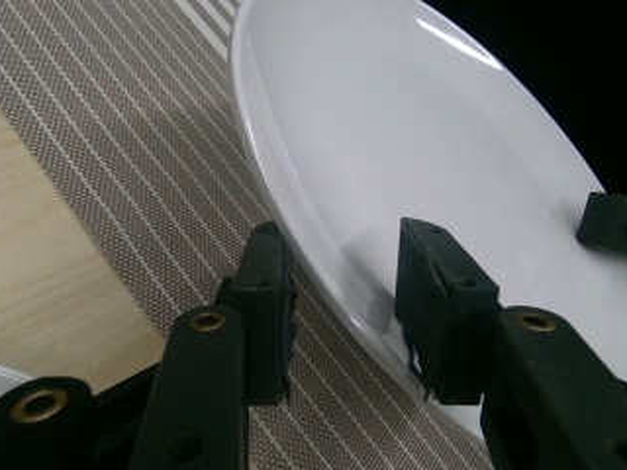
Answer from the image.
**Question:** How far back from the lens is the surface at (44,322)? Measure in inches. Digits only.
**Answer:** 6.1

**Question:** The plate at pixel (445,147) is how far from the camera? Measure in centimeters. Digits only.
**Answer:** 19.1

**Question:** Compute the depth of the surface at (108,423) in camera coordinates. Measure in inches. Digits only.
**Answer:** 2.5

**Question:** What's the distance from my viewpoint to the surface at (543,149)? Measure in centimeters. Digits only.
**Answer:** 21.9

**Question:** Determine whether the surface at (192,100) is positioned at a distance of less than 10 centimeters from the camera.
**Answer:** No.

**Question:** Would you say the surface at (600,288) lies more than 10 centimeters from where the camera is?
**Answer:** Yes.

